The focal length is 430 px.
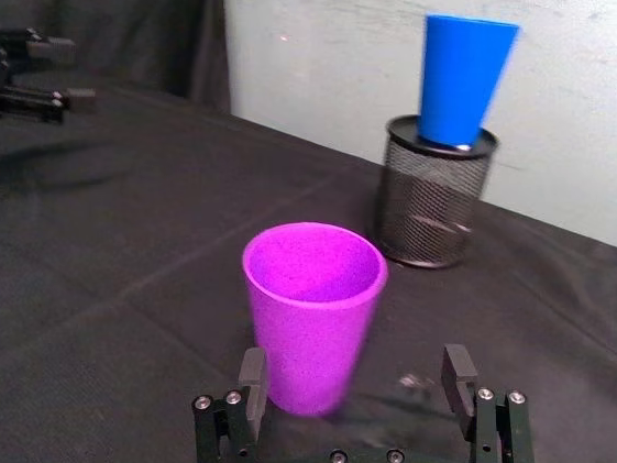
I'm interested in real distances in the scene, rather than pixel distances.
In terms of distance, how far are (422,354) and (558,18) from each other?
54.1cm

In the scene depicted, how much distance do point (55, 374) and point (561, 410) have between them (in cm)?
26.8

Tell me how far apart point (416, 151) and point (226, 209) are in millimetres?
179

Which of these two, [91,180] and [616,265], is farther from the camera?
[91,180]

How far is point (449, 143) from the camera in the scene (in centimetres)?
30.6

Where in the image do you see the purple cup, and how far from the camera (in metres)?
(315, 324), 0.173 metres

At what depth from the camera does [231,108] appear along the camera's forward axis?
103.9cm

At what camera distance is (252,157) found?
1.646ft

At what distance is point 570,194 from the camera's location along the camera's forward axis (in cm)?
63.3

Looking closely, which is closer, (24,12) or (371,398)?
(371,398)

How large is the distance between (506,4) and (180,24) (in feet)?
1.989

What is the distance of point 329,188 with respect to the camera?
0.447 m

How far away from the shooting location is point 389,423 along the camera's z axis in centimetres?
21.8

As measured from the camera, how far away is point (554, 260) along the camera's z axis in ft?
1.176

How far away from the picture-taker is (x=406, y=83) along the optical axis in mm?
732

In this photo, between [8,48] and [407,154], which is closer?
[407,154]

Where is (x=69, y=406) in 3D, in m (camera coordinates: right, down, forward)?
(-0.116, 0.085, 0.214)

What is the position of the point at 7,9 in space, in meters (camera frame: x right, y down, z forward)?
(-0.468, -0.346, 0.676)
